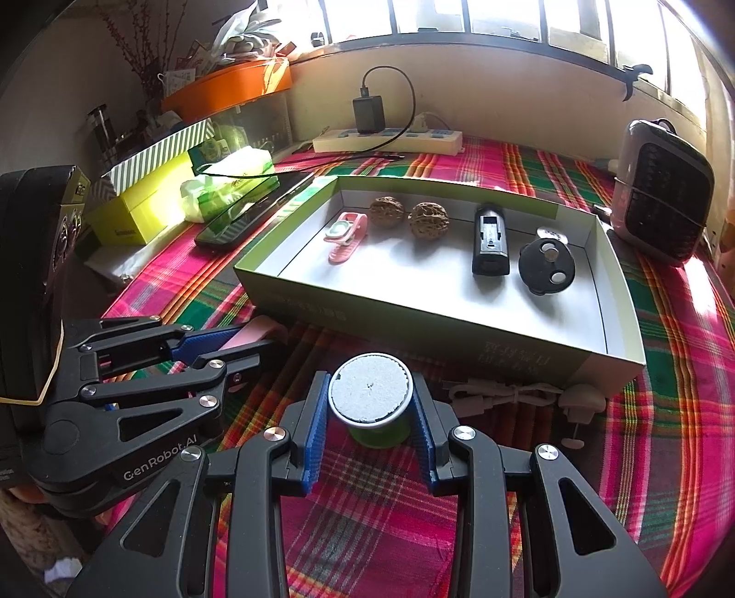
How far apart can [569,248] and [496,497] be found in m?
0.22

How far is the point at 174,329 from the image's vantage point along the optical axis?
131mm

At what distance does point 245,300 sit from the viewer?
0.20m

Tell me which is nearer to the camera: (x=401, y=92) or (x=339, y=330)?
(x=339, y=330)

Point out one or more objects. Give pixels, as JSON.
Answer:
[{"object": "white cable", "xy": [506, 396]}, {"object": "small heater", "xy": [662, 193]}]

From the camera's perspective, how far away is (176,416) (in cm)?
8.1

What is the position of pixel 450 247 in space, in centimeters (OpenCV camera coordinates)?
(6.5, -4.7, 20.5)

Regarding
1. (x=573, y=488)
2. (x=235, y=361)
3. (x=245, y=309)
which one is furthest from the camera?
(x=245, y=309)

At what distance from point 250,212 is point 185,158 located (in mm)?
215

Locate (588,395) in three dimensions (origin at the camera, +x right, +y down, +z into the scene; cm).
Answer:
(10.2, 4.0, 9.4)

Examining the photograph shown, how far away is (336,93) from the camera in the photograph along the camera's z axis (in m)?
0.45

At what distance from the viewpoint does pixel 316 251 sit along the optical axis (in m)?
0.22

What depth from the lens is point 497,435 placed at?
11.2cm

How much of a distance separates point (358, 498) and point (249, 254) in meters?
0.15

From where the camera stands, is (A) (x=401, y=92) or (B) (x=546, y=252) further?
(A) (x=401, y=92)

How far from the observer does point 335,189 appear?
0.25m

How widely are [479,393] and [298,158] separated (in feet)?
1.59

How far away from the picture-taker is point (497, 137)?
41.0 cm
